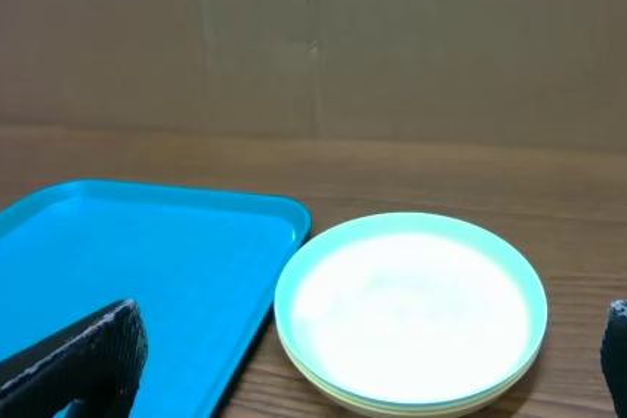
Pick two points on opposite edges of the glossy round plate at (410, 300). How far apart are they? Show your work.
True size ≈ 17.8 cm
Edges: (275, 311), (546, 311)
Size in the image = 546 - 275 = 271 px
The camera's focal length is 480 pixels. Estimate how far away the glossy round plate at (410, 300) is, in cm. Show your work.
Depth = focal length × true size / size in the image = 480 × 17.8 / 271 = 31.5 cm
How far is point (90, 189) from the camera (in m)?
0.509
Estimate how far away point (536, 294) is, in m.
0.325
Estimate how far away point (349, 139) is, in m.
0.650
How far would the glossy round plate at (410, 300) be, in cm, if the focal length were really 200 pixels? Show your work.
Depth = focal length × true size / size in the image = 200 × 17.8 / 271 = 13.1 cm
